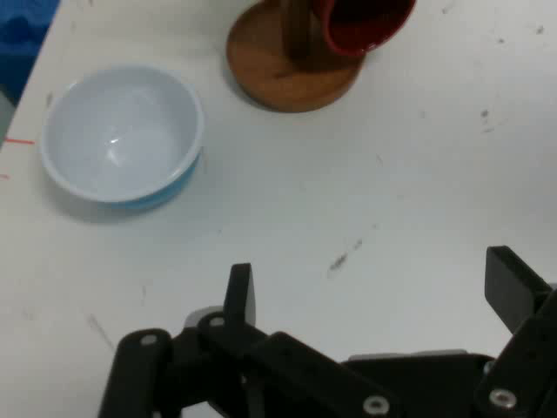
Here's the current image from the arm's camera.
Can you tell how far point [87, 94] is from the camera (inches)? 19.4 inches
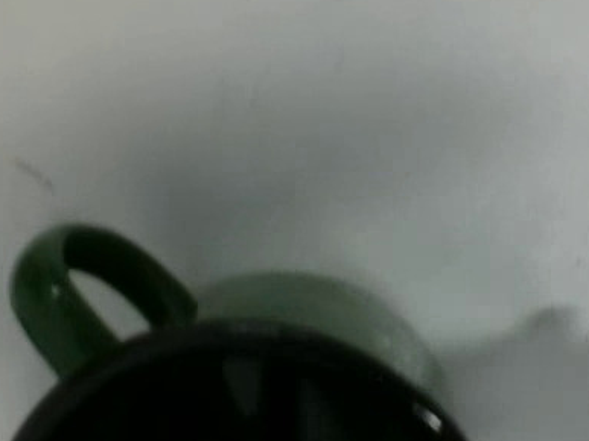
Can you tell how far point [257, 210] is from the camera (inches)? 8.3 inches
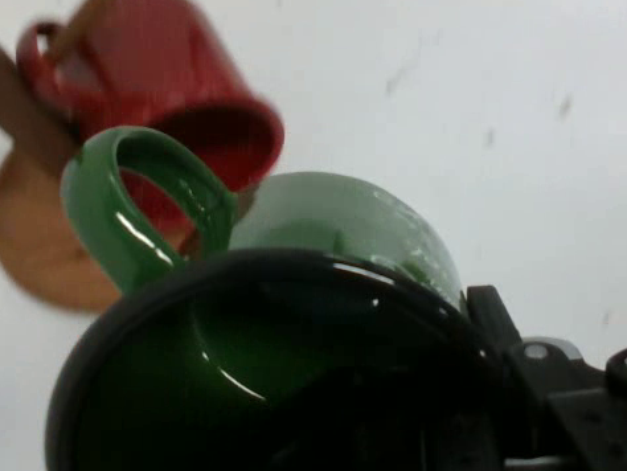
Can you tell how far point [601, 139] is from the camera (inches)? 17.8 inches
